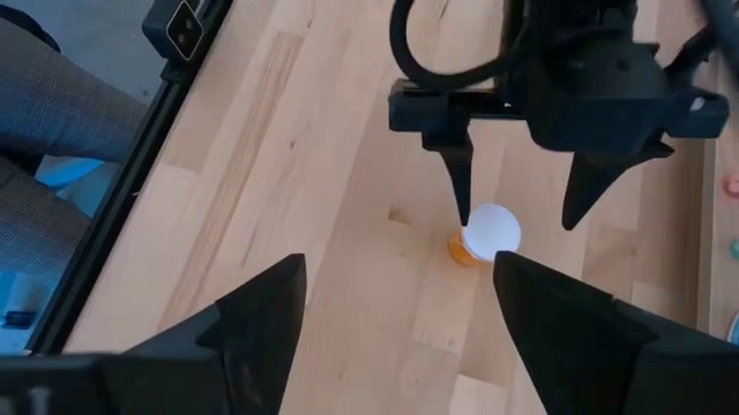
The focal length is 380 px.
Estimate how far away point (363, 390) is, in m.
0.32
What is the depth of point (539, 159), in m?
0.38
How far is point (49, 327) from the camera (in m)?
0.33
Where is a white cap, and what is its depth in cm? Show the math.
Pixel: (491, 232)
Edge pixels: (463, 243), (515, 220)
Span in the image = sqrt((515 - 463)**2 + (243 - 220)**2) = 57 px
Real span ~ 4.5 cm
Distance from the camera = focal length * real span / span in the image = 380 * 4.5 / 57 = 30.0 cm
